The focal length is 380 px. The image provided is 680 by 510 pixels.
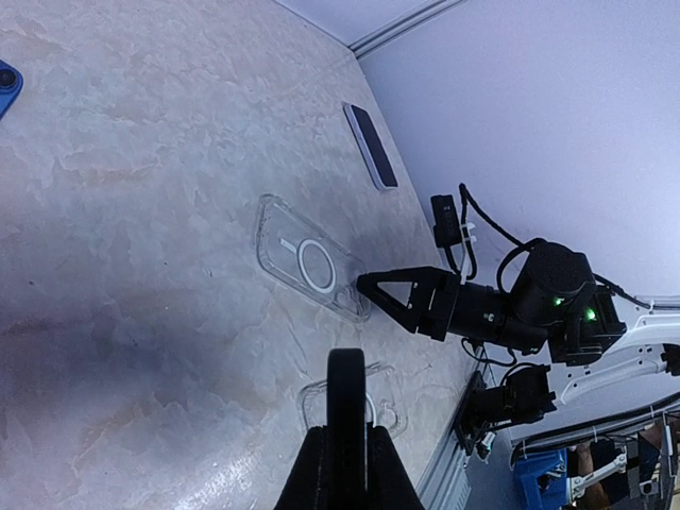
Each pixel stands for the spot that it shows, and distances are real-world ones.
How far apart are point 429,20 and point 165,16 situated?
2.116 feet

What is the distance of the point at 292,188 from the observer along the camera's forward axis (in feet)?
1.228

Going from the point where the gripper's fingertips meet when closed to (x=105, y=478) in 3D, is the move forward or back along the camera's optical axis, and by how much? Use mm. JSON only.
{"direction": "forward", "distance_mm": 46}

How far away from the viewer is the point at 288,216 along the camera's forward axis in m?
0.351

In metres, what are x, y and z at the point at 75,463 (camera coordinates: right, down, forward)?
(-0.130, 0.102, 0.131)

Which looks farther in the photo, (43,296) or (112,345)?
(112,345)

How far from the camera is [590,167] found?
61.5cm

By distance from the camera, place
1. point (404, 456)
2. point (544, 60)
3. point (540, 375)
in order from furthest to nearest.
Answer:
point (544, 60) → point (540, 375) → point (404, 456)

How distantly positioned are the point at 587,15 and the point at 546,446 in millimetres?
966

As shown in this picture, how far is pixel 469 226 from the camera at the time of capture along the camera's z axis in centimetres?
36.0

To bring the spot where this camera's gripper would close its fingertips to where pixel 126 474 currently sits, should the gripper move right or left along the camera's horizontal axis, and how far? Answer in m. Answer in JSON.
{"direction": "left", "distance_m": 0.114}

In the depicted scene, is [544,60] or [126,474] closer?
[126,474]

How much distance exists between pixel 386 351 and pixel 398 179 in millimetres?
354

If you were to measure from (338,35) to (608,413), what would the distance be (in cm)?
104.3

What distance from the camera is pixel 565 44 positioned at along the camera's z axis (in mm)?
590

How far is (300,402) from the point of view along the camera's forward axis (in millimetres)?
279

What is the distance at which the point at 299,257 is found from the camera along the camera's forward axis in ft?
1.129

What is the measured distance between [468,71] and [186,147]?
2.166 ft

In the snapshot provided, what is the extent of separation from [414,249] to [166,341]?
47.0 cm

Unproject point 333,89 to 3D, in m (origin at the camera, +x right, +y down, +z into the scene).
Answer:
(-0.013, -0.265, 0.560)

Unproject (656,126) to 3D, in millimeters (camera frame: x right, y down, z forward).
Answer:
(623, -255, 528)

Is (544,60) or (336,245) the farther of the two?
(544,60)

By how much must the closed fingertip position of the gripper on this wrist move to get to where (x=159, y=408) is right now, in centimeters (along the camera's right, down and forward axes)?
(-10.4, 3.6, 9.0)

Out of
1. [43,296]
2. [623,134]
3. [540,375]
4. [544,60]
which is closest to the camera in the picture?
[43,296]

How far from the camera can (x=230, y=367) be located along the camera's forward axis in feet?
0.782

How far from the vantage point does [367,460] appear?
73mm

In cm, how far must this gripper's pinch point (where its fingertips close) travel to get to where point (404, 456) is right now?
33.4
